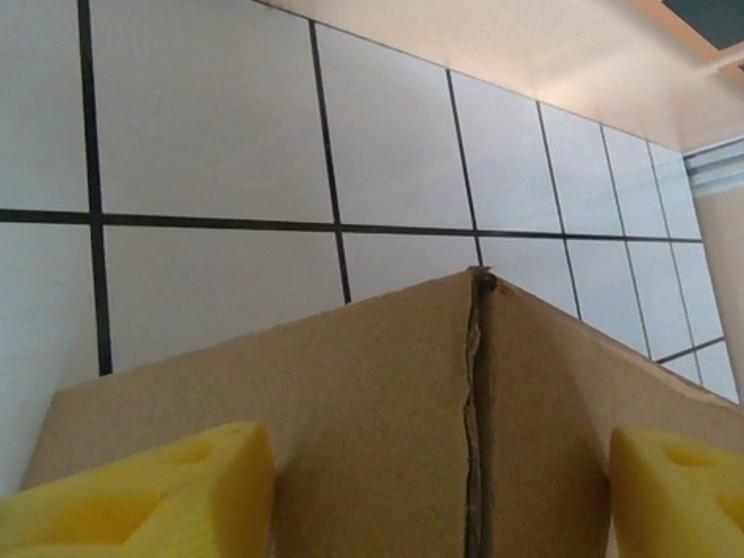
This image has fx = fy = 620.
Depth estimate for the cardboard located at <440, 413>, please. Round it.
around 8 centimetres
